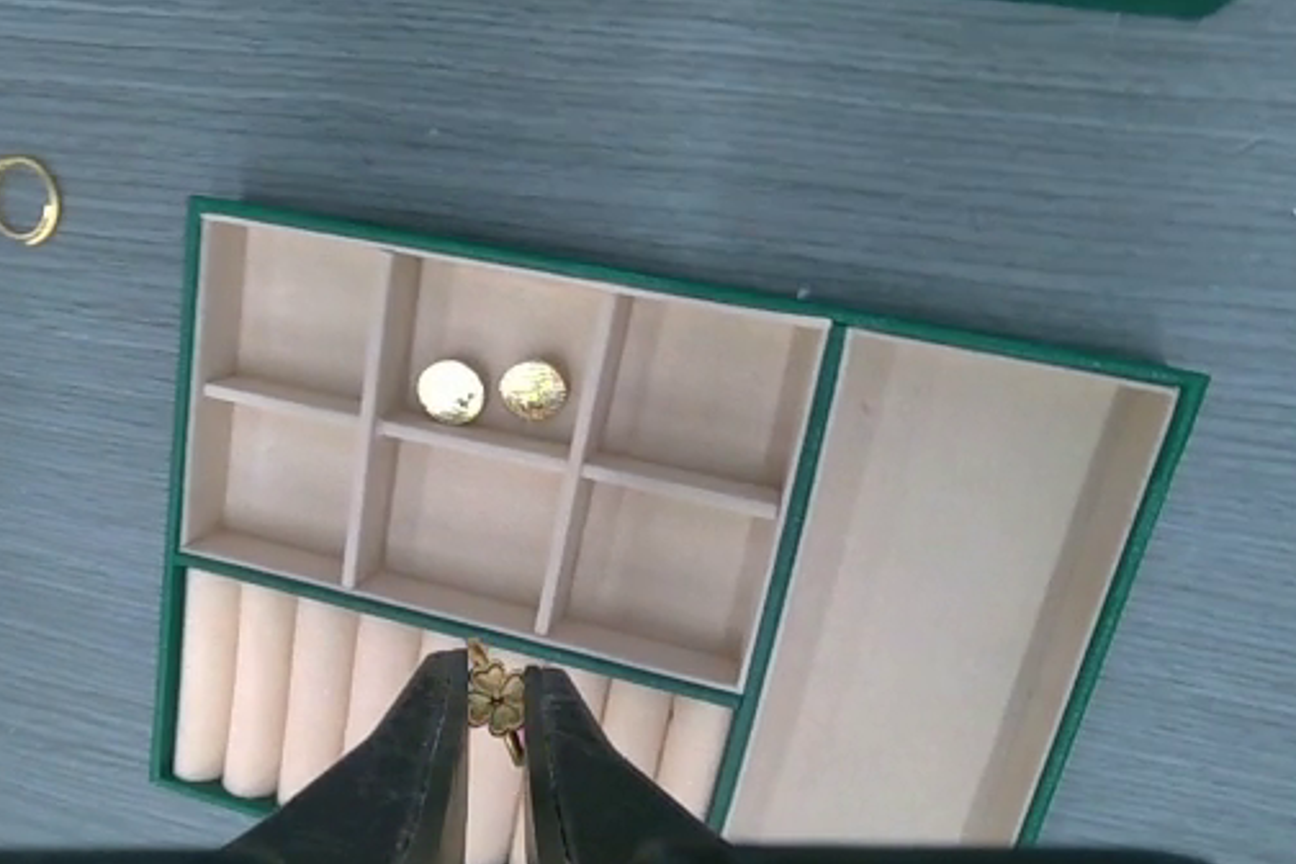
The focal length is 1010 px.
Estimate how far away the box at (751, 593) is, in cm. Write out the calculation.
Real span ≈ 21.7 cm
Edges: (172, 493), (1102, 655)
Span in pixels = sqrt((1102 - 172)^2 + (655 - 493)^2) = 944 px
Distance from the camera = focal length * real span / span in pixels = 1010 * 21.7 / 944 = 23.2 cm
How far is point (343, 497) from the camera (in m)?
0.256
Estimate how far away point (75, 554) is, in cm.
29.0
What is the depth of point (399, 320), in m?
0.236
